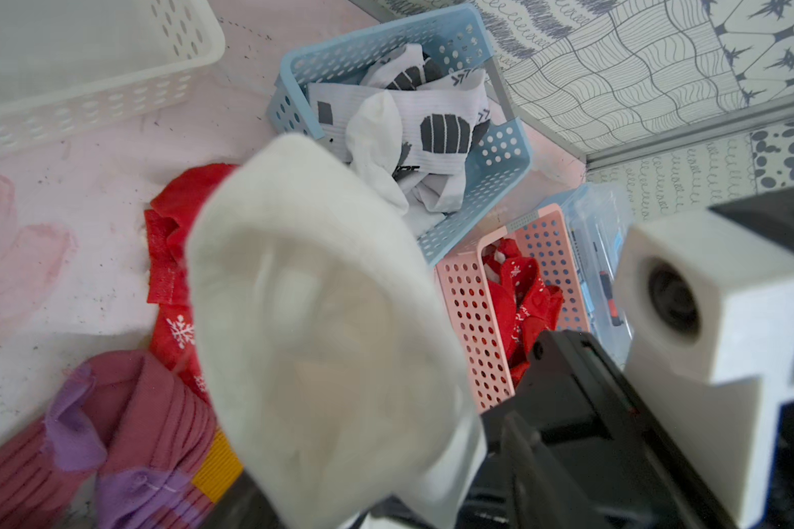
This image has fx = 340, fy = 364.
Identify whether the white basket @ (64, 41) is left or right of the gripper in the image.
Answer:
left
Identify whether the white sock @ (373, 134) is left or right of the gripper in the image.
Answer:
left
How much should the hand move up or down, in its own frame, to line up with the white basket @ (64, 41)? (Unit: millimeters)
Answer:
up: 98
